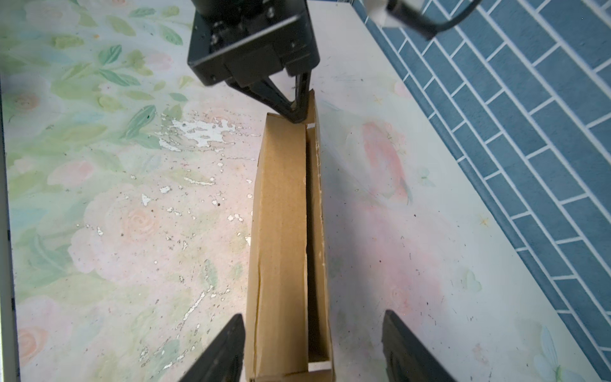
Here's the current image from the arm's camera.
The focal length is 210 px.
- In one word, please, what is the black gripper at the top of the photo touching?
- Box
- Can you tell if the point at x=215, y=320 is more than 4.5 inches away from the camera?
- Yes
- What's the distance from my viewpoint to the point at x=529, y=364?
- About 13.9 inches
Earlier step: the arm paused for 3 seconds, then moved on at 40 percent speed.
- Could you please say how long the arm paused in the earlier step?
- 3 seconds
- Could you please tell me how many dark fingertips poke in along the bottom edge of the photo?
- Two
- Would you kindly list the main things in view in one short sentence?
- There is a brown cardboard box, black gripper parts, a floral-patterned surface and an area of blue tiles with white lines.
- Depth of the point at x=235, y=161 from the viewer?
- About 13.1 inches
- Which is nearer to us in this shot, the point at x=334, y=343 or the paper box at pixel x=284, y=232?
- The paper box at pixel x=284, y=232
